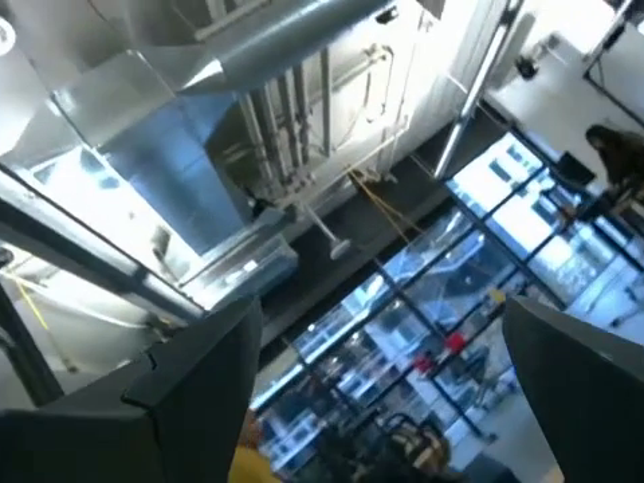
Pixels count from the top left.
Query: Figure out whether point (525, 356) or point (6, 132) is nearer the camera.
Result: point (525, 356)
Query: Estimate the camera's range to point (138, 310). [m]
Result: 3.49 meters
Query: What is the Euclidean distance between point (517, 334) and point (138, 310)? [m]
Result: 3.72 meters
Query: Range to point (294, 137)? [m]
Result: 3.45 meters
